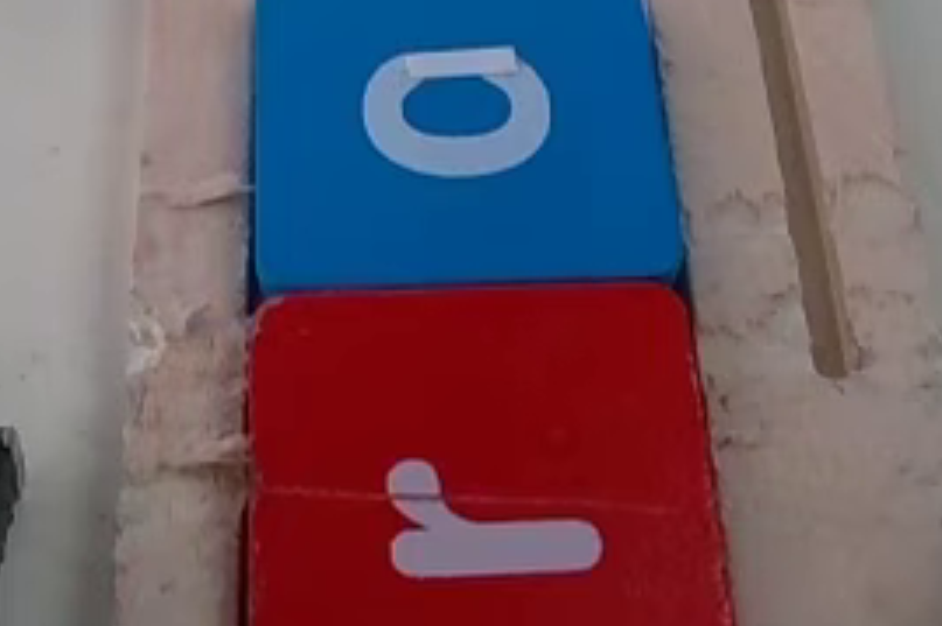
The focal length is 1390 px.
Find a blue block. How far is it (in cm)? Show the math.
Position in the image: (456, 113)
Endpoints: (259, 129), (665, 114)
Size in pixels = sqrt((665 - 259)^2 + (129 - 114)^2) = 406 px
Physical size ≈ 3.1 cm
Depth = focal length * physical size / size in pixels = 1390 * 3.1 / 406 = 10.6 cm
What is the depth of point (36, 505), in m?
0.106
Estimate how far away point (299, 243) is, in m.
0.101
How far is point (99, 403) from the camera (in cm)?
11.0
